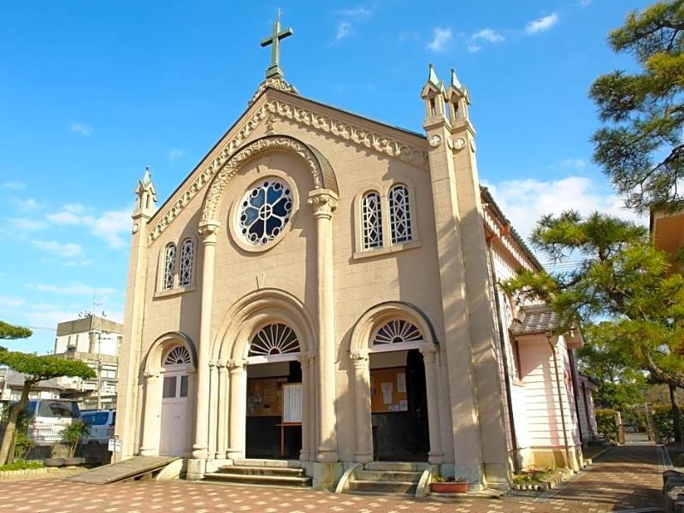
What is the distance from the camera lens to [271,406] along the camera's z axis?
17641 mm

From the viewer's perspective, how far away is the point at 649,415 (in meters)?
35.0

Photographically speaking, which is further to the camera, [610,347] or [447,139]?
[447,139]

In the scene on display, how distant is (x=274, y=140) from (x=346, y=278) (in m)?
5.13

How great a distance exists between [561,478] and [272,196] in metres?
10.7

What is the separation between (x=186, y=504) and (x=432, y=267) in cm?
736

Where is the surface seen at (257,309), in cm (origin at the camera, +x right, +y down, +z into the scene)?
(-242, 151, 1534)

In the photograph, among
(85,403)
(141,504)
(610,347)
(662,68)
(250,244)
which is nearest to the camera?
(662,68)

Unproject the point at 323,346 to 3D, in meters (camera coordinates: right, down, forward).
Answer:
(-0.46, 2.26, 13.38)

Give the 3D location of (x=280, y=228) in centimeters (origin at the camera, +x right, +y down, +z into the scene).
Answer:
(-180, -82, 1570)

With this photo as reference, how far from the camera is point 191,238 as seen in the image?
1761cm

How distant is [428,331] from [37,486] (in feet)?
34.6

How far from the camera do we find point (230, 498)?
11359mm

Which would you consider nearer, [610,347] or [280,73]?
[610,347]

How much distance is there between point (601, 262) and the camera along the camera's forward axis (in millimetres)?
9516

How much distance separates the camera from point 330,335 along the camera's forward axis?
13.5m

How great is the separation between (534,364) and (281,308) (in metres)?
7.25

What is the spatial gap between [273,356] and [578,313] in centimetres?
841

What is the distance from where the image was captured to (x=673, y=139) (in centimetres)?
780

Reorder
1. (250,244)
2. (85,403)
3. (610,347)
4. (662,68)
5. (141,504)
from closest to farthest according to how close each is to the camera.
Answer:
(662,68), (610,347), (141,504), (250,244), (85,403)

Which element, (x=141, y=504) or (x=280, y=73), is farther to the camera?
(x=280, y=73)

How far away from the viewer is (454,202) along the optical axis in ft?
42.1

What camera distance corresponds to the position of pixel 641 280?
8594mm
